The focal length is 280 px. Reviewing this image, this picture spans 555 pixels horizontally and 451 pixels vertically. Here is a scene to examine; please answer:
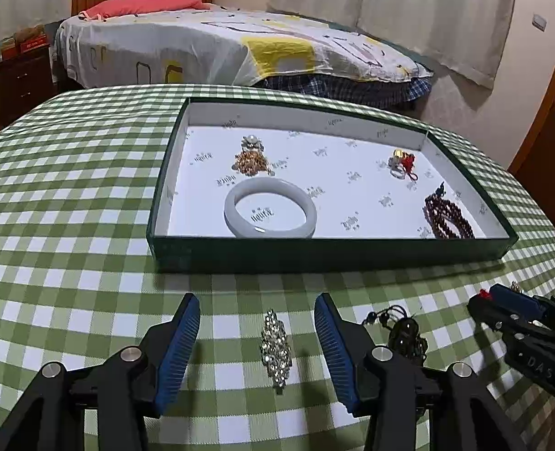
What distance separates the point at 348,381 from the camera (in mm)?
72

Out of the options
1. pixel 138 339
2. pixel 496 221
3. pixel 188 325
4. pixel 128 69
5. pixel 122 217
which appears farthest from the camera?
pixel 128 69

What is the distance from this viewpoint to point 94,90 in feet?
1.318

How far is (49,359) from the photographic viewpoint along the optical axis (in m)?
0.101

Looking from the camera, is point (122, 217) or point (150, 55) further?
point (150, 55)

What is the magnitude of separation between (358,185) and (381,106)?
3.404ft

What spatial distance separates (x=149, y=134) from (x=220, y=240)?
202 millimetres

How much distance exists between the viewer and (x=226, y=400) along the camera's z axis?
11.6cm

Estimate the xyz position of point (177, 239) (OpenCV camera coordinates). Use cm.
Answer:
(-5.1, 0.7, 13.7)

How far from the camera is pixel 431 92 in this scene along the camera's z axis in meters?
1.402

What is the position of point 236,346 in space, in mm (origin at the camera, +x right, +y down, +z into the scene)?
(-21, 64, 138)

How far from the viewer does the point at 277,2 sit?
1.647 m

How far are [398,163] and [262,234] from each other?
20.6 cm

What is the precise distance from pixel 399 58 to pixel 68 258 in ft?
5.185

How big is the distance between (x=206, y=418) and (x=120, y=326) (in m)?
0.068

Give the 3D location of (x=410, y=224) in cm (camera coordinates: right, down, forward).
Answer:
(12.3, -0.2, 23.9)

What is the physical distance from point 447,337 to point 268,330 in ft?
0.422

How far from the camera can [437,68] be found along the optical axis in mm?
1291

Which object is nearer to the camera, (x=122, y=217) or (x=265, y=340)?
(x=265, y=340)

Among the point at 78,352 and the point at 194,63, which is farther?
the point at 194,63

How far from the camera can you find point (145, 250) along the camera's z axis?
0.169 metres

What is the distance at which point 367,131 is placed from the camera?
33.9cm

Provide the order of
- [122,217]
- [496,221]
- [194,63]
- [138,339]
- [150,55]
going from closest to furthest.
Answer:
1. [138,339]
2. [122,217]
3. [496,221]
4. [194,63]
5. [150,55]
